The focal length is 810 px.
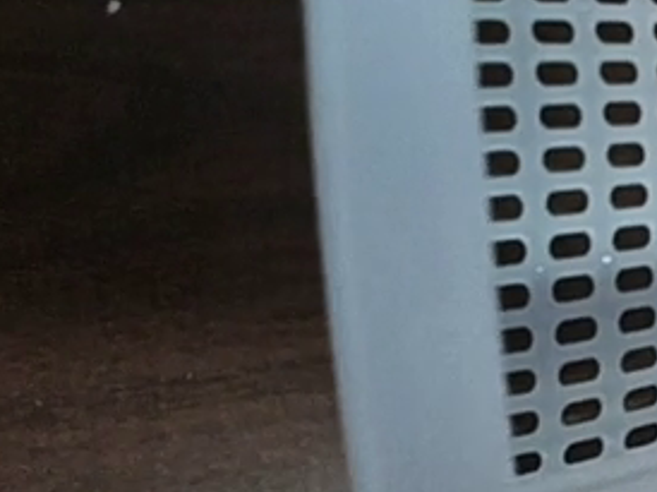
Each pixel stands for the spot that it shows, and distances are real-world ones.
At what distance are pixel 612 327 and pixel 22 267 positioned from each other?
128 mm

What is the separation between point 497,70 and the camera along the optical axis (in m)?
0.167

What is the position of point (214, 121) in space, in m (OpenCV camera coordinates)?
(-0.023, -0.025, 0.161)

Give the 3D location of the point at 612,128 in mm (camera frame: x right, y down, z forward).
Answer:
(63, -26, 171)

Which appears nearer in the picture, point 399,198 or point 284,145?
point 399,198

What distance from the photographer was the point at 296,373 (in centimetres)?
16.7

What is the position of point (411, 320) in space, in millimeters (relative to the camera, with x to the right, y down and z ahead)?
(6, 6, 61)

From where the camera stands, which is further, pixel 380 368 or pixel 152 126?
pixel 152 126

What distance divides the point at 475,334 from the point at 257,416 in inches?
4.36

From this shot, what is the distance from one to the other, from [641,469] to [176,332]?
113 millimetres

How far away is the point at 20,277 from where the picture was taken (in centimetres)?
15.5

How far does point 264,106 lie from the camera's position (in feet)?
0.535

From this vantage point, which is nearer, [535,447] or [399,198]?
[399,198]

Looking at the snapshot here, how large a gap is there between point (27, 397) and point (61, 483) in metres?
0.019

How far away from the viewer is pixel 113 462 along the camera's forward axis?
16.0 cm

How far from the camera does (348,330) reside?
0.061m

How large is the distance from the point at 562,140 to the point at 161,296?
9.1 cm

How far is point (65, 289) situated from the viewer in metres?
0.157

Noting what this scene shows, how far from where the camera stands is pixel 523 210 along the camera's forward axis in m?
0.169

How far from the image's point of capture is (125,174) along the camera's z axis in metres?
0.159

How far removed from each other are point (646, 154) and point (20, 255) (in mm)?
137
